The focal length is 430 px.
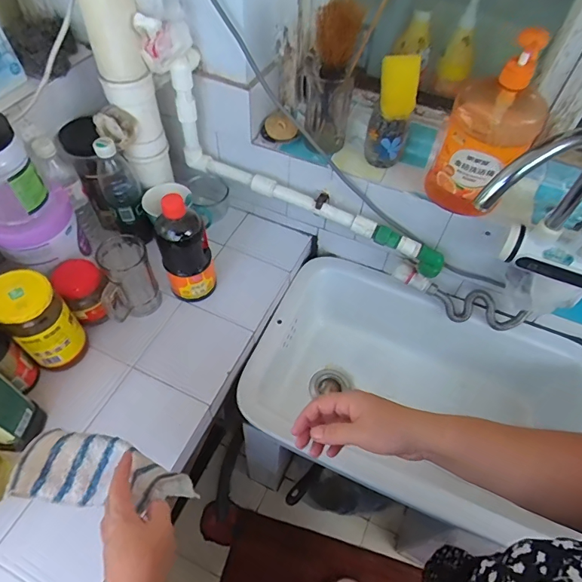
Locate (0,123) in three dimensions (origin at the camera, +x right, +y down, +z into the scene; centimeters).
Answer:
(-38.5, -22.2, 57.6)

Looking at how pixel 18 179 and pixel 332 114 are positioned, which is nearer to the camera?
pixel 18 179

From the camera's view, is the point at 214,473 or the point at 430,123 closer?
the point at 430,123

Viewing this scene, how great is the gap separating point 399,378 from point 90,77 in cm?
90.9

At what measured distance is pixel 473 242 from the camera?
75.9 cm

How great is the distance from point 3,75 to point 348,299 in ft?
2.395

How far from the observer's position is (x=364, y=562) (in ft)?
3.928

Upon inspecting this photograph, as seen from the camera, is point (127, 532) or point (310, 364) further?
point (310, 364)

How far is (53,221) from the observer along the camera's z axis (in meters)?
0.683

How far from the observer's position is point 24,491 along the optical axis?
18.20 inches

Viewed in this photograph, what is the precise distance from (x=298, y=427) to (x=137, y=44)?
1.927 ft

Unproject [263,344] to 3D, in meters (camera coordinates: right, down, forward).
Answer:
(-0.073, 0.142, 1.146)

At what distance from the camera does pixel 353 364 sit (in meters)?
1.099

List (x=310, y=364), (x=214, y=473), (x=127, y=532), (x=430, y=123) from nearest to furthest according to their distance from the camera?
(x=127, y=532) → (x=430, y=123) → (x=310, y=364) → (x=214, y=473)

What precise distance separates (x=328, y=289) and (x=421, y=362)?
27.5 centimetres

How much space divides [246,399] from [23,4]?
2.530 ft

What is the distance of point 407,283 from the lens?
33.09 inches

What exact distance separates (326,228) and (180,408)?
485 mm

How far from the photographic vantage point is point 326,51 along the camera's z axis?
63.5 cm

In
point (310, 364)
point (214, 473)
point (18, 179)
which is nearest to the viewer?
point (18, 179)

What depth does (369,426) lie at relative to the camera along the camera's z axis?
0.417 metres

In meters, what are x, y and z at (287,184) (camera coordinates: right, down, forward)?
(-0.007, -0.208, 0.849)

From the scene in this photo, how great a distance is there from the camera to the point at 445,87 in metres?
0.787
